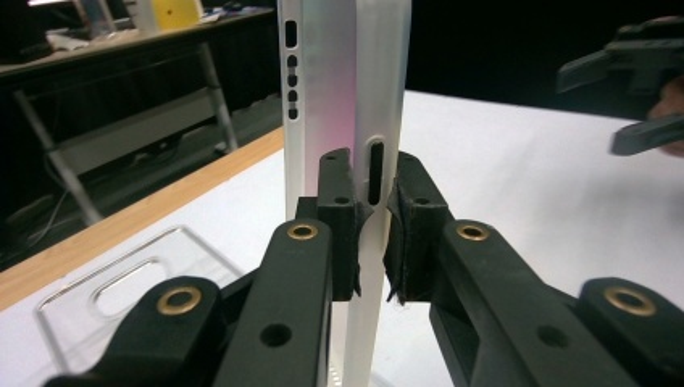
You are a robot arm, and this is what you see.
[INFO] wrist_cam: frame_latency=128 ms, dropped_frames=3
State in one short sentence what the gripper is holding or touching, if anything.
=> The gripper is holding the edge of a translucent, whitish plastic piece with slot-shaped cutouts.
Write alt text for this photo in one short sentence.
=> Black gripper fingers close around an upright, translucent plastic piece above a white tabletop.
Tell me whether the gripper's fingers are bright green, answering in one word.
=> No
How far into the scene is the point at (65, 303), counting from the camera in centimeters?
=> Approx. 31.0 centimeters
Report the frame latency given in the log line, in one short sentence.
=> The frame latency is 128 ms.
